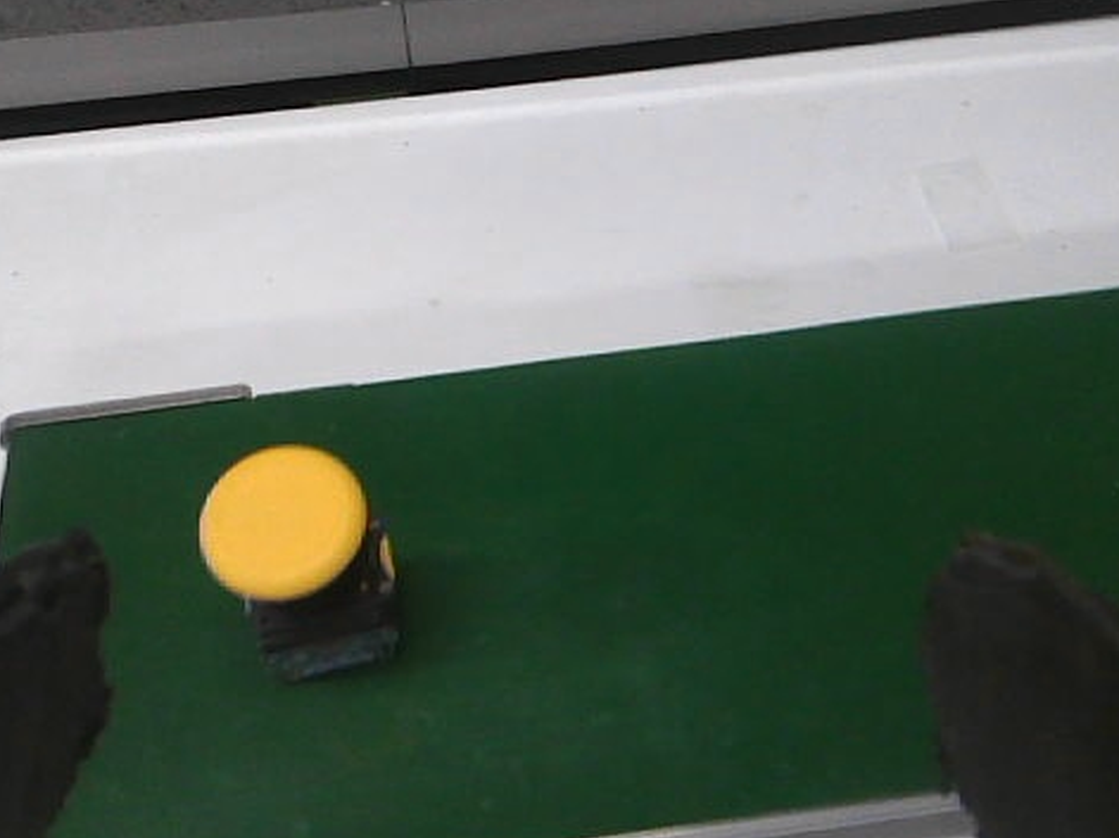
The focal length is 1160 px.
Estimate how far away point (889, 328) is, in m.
0.375
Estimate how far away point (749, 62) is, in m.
0.538
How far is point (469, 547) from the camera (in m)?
0.340
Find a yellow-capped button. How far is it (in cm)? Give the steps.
Position in the image: (288, 511)
Edge pixels: (222, 582), (341, 463)
Span in pixels = √((341 - 222)² + (582 - 463)²) = 168 px
Real span ≈ 4.0 cm
Distance from the camera = focal length · real span / span in pixels = 1160 · 4.0 / 168 = 27.6 cm
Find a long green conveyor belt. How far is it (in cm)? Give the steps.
Position in the image: (668, 551)
Edge pixels: (624, 354), (685, 823)
Span in pixels = √((685 - 624)² + (823 - 354)²) = 473 px
Real span ≈ 14.0 cm
Distance from the camera = focal length · real span / span in pixels = 1160 · 14.0 / 473 = 34.3 cm
